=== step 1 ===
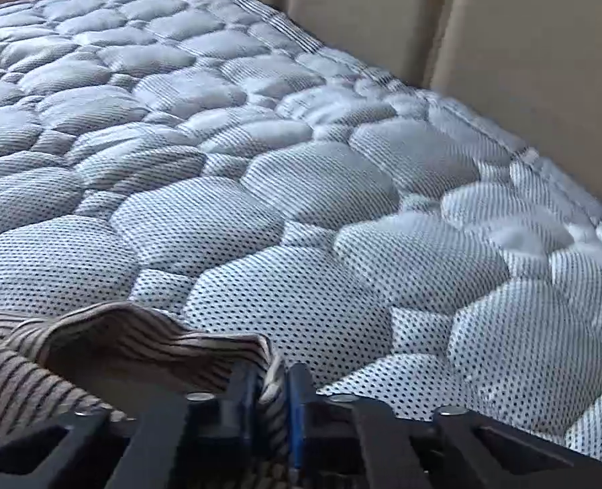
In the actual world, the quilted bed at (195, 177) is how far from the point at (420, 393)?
Straight-line distance, the quilted bed at (195, 177) to the point at (420, 393): 158mm.

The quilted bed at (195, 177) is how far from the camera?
The quilted bed at (195, 177) has a depth from the camera of 259mm.

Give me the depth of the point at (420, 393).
The camera is separated from the point at (420, 393) by 176mm.

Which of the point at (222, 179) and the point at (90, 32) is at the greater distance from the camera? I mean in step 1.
Of the point at (222, 179) and the point at (90, 32), the more distant from the viewpoint is the point at (90, 32).

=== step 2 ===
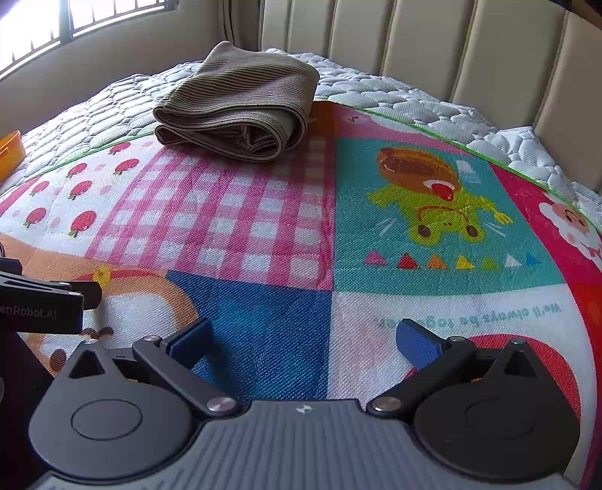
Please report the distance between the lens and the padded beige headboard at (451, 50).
The padded beige headboard at (451, 50) is at a depth of 392mm.

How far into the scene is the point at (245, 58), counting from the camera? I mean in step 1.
The depth of the point at (245, 58) is 383mm.

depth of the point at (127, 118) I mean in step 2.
Looking through the camera, the point at (127, 118) is about 356mm away.

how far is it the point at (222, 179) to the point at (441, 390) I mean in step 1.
Measured in 3D, the distance from the point at (222, 179) to the point at (441, 390) is 153mm.

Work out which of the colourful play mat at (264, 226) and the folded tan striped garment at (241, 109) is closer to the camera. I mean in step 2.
Comparing the colourful play mat at (264, 226) and the folded tan striped garment at (241, 109), the smaller distance from the camera belongs to the colourful play mat.

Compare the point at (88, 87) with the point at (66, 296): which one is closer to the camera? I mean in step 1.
Weighing the point at (88, 87) against the point at (66, 296) for camera distance, the nearer is the point at (66, 296).

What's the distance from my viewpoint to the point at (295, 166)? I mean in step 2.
From where the picture was taken, the point at (295, 166) is about 252mm away.

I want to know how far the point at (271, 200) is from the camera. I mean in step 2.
The estimated depth of the point at (271, 200) from the camera is 216mm.

